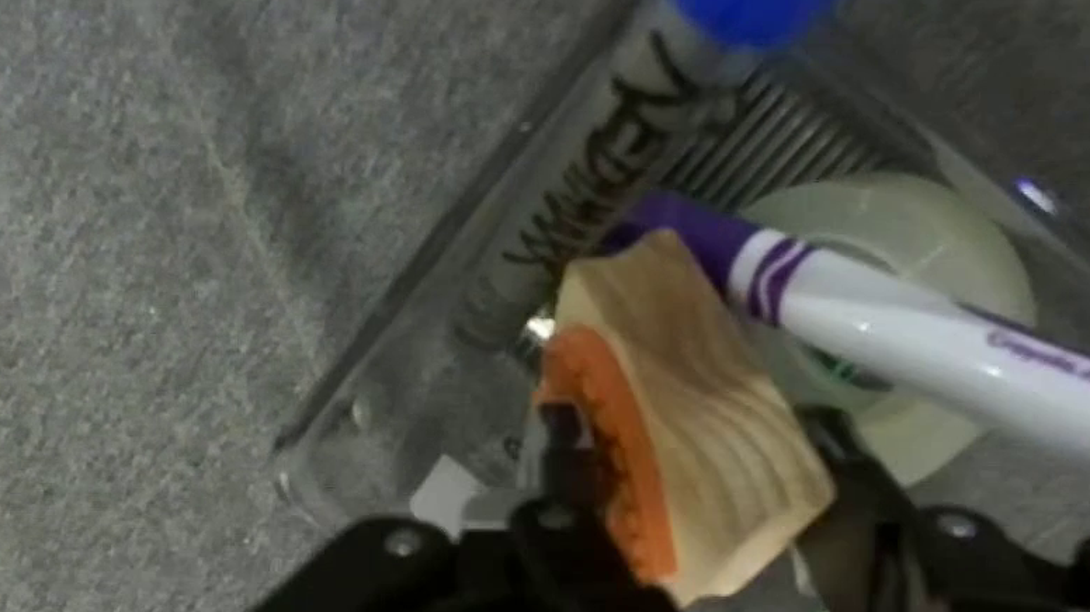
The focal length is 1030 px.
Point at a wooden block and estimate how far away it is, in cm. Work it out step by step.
Pixel: (724, 486)
Endpoints: (577, 261), (759, 570)
Span in the image = sqrt((759 - 577)**2 + (570 - 261)**2) = 359 px
Physical span ~ 4.8 cm
Depth = focal length * physical span / span in the image = 1030 * 4.8 / 359 = 13.8 cm
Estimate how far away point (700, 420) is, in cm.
13.7
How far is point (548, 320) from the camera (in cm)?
15.4
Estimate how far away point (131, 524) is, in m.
0.27
